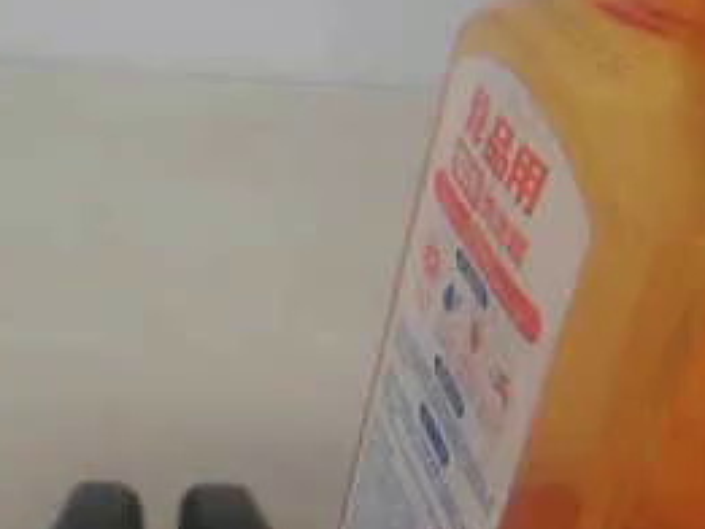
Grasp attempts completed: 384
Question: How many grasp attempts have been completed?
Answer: 384 grasp attempts

Question: Depth ordering question: the spot at pixel <374, 344> in front of the spot at pixel <465, 514> relative to the camera? Answer in JSON.
Answer: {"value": false}

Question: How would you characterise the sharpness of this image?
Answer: The image is blurry, and the fine print is not legible.

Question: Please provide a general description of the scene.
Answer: An orange container with a white label bearing red and dark markings leans into the right side of the view. The rest of the view is mostly a plain, pale surface, with a lighter band along the top. Two dark, rounded tips, probably those of the gripper, are visible at the bottom left.

Question: Could you check which is nearer to the camera, the bottle at <671, 438> or the spot at pixel <141, 390>? Answer in JSON.
Answer: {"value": "bottle at <671, 438>"}

Question: How far does the camera sit from the spot at pixel <630, 211>? In millimetres, please. Answer in JSON.
Answer: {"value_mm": 198}

Question: Farther one, the spot at pixel <203, 114> or the spot at pixel <522, 457>? Answer in JSON.
Answer: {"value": "spot at pixel <203, 114>"}

